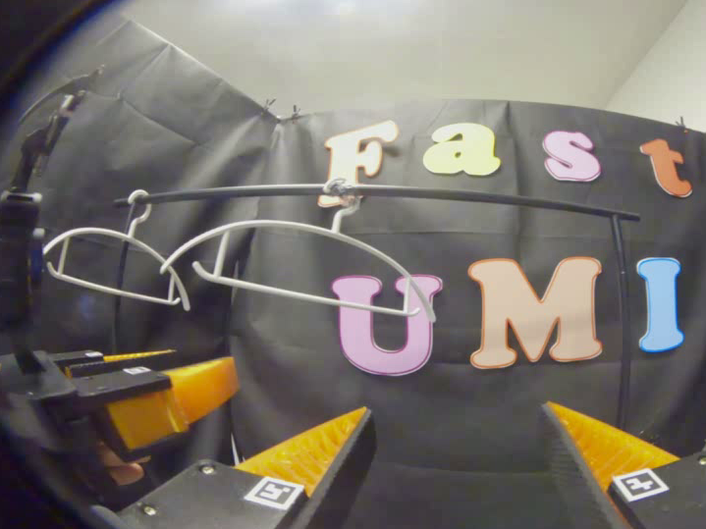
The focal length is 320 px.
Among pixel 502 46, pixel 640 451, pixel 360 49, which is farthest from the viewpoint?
pixel 360 49

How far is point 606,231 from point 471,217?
1.276 ft

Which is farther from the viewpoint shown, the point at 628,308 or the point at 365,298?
the point at 365,298

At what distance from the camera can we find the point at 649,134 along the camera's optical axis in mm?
652

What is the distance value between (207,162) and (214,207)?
0.624 feet

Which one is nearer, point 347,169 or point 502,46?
point 347,169

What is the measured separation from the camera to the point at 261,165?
44.18 inches

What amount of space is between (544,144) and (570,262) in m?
0.471

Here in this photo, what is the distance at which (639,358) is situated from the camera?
50.4 centimetres

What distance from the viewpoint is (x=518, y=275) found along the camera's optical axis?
0.693m

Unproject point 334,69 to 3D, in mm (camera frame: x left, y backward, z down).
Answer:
(263, -1812, -1525)

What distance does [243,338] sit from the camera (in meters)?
0.906

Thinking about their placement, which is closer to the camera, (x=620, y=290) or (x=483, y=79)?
(x=620, y=290)

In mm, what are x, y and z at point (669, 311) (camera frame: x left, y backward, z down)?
(-796, -491, 133)

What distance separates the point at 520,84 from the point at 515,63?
0.662ft

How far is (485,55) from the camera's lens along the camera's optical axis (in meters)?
1.456

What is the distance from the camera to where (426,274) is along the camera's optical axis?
79.5 cm

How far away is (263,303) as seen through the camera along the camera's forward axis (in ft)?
2.985

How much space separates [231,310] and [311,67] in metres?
1.878

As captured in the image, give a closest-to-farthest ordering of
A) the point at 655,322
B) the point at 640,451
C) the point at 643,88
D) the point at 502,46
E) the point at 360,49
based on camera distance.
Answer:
the point at 640,451 < the point at 655,322 < the point at 643,88 < the point at 502,46 < the point at 360,49

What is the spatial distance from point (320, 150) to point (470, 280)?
76.5cm

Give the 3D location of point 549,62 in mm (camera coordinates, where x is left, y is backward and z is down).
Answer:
(-1063, -1300, -1508)

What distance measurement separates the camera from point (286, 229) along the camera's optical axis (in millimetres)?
1015
